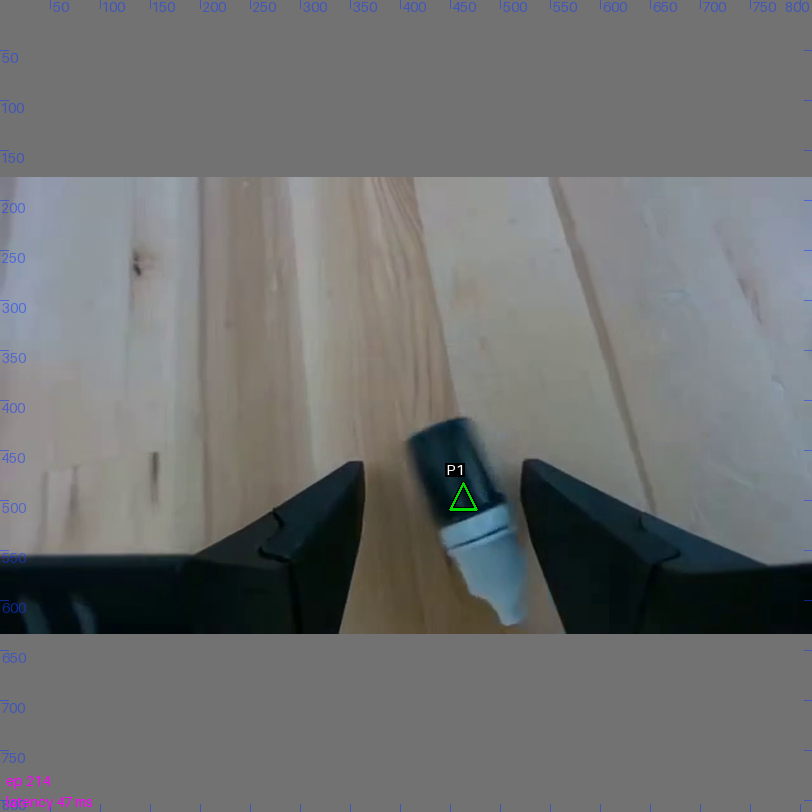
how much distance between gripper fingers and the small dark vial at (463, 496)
Approximately 1.4 centimeters.
